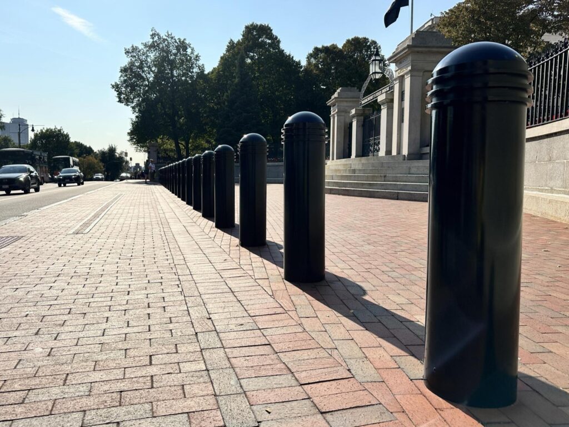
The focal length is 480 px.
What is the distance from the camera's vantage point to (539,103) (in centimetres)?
1005

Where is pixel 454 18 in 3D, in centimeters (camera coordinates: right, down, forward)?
(925, -1061, 2589)

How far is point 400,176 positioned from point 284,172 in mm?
11424

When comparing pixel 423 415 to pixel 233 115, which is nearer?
pixel 423 415

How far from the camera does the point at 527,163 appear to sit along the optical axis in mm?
10039

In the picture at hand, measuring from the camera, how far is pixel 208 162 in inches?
402

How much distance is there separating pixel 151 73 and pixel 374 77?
40877mm

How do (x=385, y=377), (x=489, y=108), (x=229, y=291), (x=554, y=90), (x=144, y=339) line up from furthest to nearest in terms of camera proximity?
(x=554, y=90) > (x=229, y=291) > (x=144, y=339) > (x=385, y=377) > (x=489, y=108)

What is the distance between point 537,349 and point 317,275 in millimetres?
2143

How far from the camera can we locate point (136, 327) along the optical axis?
3.50 meters

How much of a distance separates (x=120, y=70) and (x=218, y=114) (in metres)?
14.8

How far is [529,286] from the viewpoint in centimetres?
459

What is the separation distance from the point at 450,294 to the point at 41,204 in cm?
1710

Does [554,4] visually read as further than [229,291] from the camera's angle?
Yes

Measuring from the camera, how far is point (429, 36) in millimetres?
16922

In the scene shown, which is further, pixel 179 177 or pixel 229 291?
pixel 179 177

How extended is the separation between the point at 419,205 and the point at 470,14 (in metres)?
16.7

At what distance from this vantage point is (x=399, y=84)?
18.6m

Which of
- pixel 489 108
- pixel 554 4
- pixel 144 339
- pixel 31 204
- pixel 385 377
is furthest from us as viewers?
pixel 554 4

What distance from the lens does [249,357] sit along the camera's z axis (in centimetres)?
290

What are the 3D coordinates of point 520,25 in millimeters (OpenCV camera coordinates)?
(11782, -9395, 23812)

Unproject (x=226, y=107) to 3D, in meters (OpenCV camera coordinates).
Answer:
(-6.43, -11.90, 53.31)

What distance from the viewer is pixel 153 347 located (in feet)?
10.2
